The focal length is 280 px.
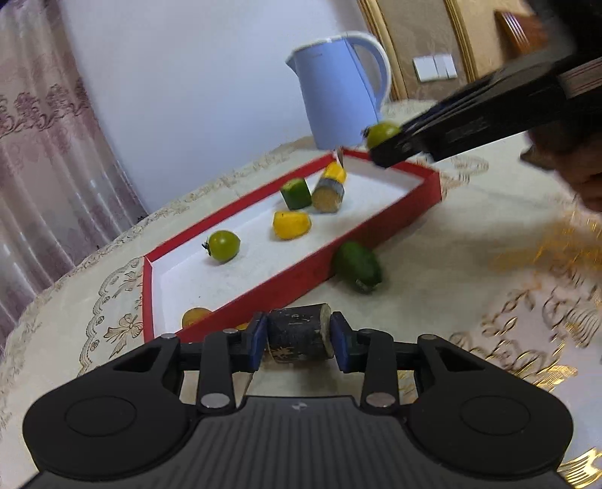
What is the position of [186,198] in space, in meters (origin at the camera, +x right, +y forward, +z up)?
(-0.262, 0.613, 0.121)

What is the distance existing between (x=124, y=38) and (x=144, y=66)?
0.664 ft

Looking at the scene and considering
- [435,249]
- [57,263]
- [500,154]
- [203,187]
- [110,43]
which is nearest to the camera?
[435,249]

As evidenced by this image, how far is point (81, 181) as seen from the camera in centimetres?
92.9

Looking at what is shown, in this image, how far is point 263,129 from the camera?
1.19m

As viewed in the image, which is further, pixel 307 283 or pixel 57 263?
pixel 57 263

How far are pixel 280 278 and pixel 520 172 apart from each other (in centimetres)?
32.8

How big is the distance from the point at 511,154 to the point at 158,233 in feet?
2.02

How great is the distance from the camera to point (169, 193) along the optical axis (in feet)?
4.13

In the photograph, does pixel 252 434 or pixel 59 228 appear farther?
pixel 59 228

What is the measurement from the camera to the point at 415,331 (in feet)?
0.54

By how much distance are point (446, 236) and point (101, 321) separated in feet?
1.37

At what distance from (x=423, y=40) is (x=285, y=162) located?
790 millimetres

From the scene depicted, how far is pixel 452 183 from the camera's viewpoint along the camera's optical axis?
0.30 metres

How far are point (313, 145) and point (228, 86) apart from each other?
2.395 feet

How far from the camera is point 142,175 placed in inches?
46.79

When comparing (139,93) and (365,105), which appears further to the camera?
(139,93)

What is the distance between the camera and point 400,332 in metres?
0.17

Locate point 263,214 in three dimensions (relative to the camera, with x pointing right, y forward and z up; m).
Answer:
(-0.048, 0.376, 0.048)

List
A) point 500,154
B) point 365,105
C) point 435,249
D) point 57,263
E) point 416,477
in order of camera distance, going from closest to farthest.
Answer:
point 416,477 → point 435,249 → point 500,154 → point 365,105 → point 57,263

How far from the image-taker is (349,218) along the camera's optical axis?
30.4 cm

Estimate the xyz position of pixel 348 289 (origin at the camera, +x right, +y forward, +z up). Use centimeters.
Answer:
(3.9, 21.7, -3.1)

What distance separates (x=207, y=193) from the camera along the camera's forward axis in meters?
0.58
